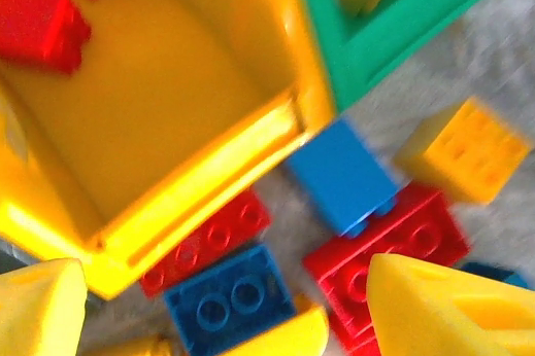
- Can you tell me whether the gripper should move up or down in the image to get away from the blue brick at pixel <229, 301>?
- Up.
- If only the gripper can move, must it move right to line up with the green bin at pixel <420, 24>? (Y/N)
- Y.
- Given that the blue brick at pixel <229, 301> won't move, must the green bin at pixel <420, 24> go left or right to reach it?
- Left.
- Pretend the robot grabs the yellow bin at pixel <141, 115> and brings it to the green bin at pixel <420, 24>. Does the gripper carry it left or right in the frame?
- Right.
